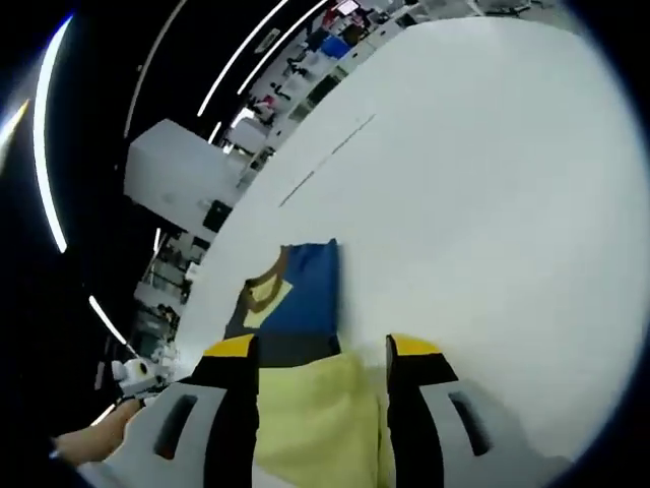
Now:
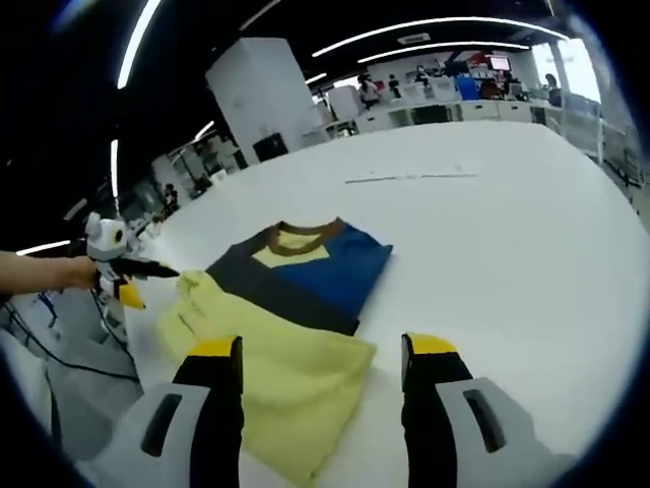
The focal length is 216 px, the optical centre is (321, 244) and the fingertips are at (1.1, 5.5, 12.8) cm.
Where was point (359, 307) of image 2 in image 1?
[331, 318]
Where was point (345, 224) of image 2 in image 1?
[289, 247]
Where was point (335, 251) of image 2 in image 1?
[295, 278]
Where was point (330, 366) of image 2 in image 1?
[331, 394]
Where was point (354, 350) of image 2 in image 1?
[345, 368]
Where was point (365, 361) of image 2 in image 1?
[356, 375]
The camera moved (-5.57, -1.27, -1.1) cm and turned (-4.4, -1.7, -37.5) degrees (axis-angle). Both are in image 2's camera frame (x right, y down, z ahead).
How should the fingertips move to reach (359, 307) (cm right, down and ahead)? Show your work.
Match in image 1: (331, 318)
Lens distortion: small
Without the rotation = (331, 318) rotated by (4.4, 1.7, 37.5) degrees = (296, 294)
Parallax in x = 296 - 359 = -63 px
Pixels from centre = 296 - 321 = -25 px
Depth = (focal length * move right - pixels from centre * move ahead) / parallax = (216 * (-5.57) - (-25) * (-1.1)) / (-63) = (-1203.12 - 27.5) / (-63) = -1230.62 / (-63) = 19.5 cm
Right of the camera: about 3.6 cm
Down from the camera: about 6.0 cm
From the fingertips = (right, down, depth) - fingertips = (3.6, 6.0, 19.5) - (1.1, 5.5, 12.8) = (2.5, 0.5, 6.7) cm
If I closed now, would that point be between the fingertips? no
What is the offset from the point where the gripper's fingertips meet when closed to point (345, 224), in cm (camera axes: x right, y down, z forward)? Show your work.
Match in image 1: (289, 247)
Lens distortion: small
Without the rotation = (289, 247) rotated by (4.4, 1.7, 37.5) degrees = (305, 213)
Parallax in x = 305 - 345 = -40 px
Pixels from centre = 305 - 321 = -16 px
Depth = (focal length * move right - pixels from centre * move ahead) / parallax = (216 * (-5.57) - (-16) * (-1.1)) / (-40) = (-1203.12 - 17.6) / (-40) = -1220.72 / (-40) = 30.5 cm
Right of the camera = (x - centre x) * depth / focal length = (345 - 321) * 30.5 / 216 = 3.4 cm
Down from the camera = (y - centre y) * depth / focal length = (224 - 244) * 30.5 / 216 = -2.8 cm
From the fingertips = (right, down, depth) - fingertips = (3.4, -2.8, 30.5) - (1.1, 5.5, 12.8) = (2.3, -8.3, 17.7) cm
If I closed now, would that point be between the fingertips? no
